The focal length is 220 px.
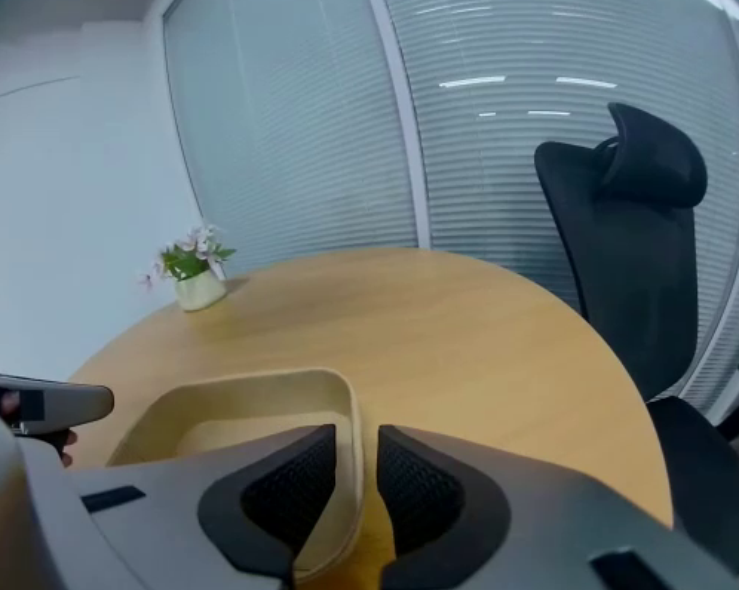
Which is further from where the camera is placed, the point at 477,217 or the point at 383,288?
the point at 477,217

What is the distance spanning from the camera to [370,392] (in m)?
0.161

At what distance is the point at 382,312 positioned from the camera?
27.5 cm

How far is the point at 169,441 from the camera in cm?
11.7

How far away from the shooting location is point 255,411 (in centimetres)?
13.7

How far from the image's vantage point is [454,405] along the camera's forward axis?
136 mm

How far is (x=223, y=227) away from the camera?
92.8 cm

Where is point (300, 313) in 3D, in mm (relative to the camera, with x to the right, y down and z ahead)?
(-100, 26, 315)

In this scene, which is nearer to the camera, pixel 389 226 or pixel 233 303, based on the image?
pixel 233 303

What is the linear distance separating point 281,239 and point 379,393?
0.804m

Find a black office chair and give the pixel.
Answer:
[632, 257]

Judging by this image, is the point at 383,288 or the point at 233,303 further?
the point at 233,303

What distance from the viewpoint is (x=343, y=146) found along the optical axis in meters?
0.586

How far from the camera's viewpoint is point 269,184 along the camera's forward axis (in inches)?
28.85

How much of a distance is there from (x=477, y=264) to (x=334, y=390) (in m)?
0.342

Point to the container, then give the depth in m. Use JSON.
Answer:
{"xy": [233, 400], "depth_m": 0.135}

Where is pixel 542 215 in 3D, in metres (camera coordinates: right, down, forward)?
(0.424, -0.203, 0.468)

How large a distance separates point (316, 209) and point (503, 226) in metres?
0.557

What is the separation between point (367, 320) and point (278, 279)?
1.125ft
